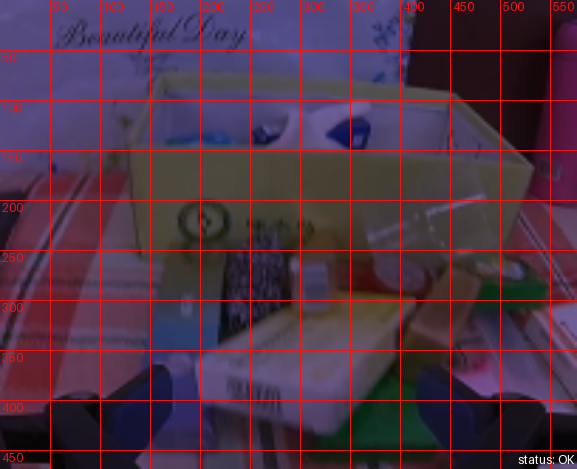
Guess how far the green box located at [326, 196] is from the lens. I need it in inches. It's 12.3 inches away.
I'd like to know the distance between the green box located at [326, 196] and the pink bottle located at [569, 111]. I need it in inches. Roughly 11.8 inches.
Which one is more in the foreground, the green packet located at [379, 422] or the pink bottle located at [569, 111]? The green packet is in front.
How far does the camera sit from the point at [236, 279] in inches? The point at [236, 279] sits about 10.9 inches away.
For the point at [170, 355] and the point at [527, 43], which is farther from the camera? The point at [527, 43] is further.
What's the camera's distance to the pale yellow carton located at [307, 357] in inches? Maybe 8.2 inches.
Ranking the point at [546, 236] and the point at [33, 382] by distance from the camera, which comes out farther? The point at [546, 236] sits farther back.
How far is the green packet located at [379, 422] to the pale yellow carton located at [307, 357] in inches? Close to 2.0 inches.
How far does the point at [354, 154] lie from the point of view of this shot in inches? It's roughly 11.6 inches from the lens.
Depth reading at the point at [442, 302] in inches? That's 10.1 inches.
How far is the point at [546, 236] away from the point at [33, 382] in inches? Best guess: 16.8 inches.
